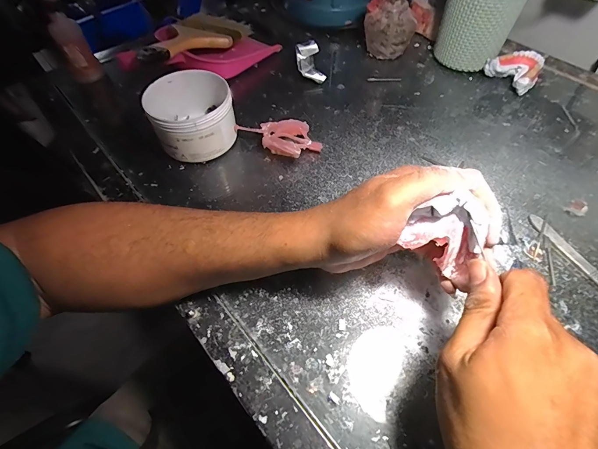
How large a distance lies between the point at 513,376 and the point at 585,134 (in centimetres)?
39.6

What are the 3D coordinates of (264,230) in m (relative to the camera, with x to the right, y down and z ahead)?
(-0.025, 0.005, 0.237)

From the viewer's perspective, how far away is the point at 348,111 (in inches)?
16.84

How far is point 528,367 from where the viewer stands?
5.97 inches

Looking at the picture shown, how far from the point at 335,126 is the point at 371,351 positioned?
0.890 ft

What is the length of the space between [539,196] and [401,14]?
0.999ft

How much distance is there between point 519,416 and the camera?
0.476 ft

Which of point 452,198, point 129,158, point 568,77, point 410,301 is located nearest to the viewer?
point 452,198

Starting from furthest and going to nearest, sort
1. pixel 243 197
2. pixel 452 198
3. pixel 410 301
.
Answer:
1. pixel 243 197
2. pixel 410 301
3. pixel 452 198

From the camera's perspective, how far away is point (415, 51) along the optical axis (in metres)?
0.52

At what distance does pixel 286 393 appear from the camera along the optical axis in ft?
0.81

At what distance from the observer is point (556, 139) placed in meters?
0.40

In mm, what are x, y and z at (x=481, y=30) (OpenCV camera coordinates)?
(234, -250, 422)

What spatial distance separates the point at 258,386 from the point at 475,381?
0.15 metres

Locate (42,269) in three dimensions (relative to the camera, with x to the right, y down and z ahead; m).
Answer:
(-0.185, 0.032, 0.237)

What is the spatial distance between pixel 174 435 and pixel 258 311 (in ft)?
0.93

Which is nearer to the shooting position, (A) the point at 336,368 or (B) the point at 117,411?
(A) the point at 336,368

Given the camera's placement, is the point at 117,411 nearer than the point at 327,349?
No

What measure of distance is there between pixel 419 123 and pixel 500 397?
1.107ft

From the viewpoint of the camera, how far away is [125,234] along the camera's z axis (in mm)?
243

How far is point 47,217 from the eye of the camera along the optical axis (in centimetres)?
25.1

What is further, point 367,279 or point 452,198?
point 367,279

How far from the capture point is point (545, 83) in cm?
46.0
